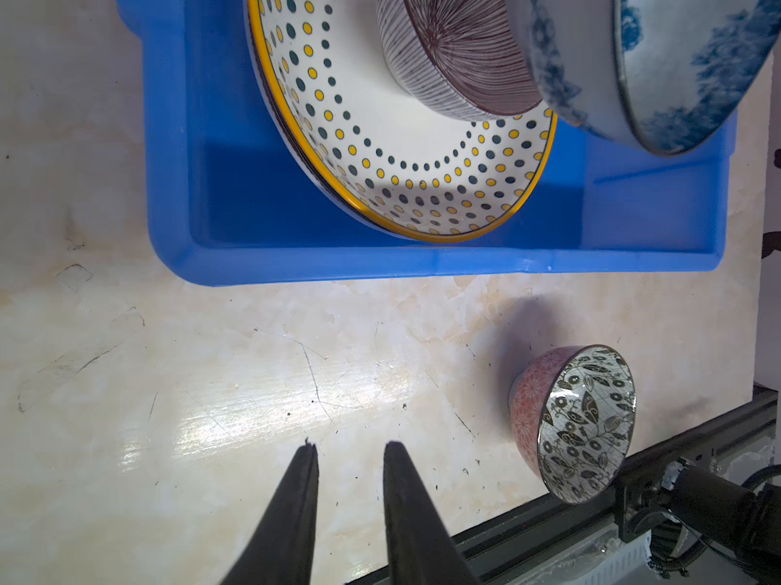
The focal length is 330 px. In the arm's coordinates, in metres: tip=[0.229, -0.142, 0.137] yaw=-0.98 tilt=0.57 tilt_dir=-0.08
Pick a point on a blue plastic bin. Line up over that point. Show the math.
Blue plastic bin: at (621, 210)
Spot straight below the gripper: (269, 357)
Offset right in the picture ≈ 0.300 m
Offset up in the picture ≈ 0.101 m
Picture right, in the arm's axes = (cos(yaw), sin(yaw)) = (cos(-0.98), sin(-0.98)) = (0.557, -0.830)
Picture up, in the arm's axes = (-sin(yaw), cos(yaw)) = (0.830, 0.557)
Move = offset right * picture right + offset up * picture up = 0.300 * (0.557, -0.830) + 0.101 * (0.830, 0.557) = (0.251, -0.193) m
New position = tip + move = (0.229, -0.142) + (0.251, -0.193) = (0.480, -0.335) m
Length of the move = sqrt(0.251^2 + (-0.193)^2) = 0.317 m
Lined up already (within 0.02 m)? 0.317 >= 0.02, so no
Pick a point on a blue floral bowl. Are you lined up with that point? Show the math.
Blue floral bowl: at (643, 69)
Spot straight below the gripper: (269, 357)
Offset right in the picture ≈ 0.132 m
Offset up in the picture ≈ 0.130 m
Picture right, in the arm's axes = (cos(yaw), sin(yaw)) = (cos(-0.98), sin(-0.98)) = (0.557, -0.830)
Picture up, in the arm's axes = (-sin(yaw), cos(yaw)) = (0.830, 0.557)
Move = offset right * picture right + offset up * picture up = 0.132 * (0.557, -0.830) + 0.130 * (0.830, 0.557) = (0.181, -0.037) m
New position = tip + move = (0.229, -0.142) + (0.181, -0.037) = (0.410, -0.179) m
Length of the move = sqrt(0.181^2 + (-0.037)^2) = 0.185 m
Lined up (within 0.02 m)? 0.185 >= 0.02, so no
